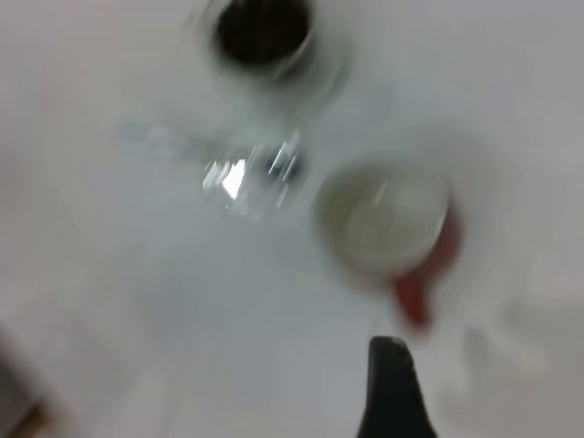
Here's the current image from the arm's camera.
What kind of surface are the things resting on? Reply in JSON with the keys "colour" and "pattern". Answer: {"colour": "whitish", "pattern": "mostly plain"}
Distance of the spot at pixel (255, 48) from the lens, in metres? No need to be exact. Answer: approximately 0.39 m
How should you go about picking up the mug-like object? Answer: Grip it gently by its rim or handle and keep it upright in case there is something in it.
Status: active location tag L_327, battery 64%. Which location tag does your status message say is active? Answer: The active location tag is L_327.
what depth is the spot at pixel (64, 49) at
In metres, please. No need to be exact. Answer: approximately 0.53 m
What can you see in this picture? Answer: A blurry view from above shows a red cup with a pale inside, a shiny clear or silvery item, and a container that looks dark inside, all on a whitish surface.
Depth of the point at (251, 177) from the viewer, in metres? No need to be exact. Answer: approximately 0.44 m
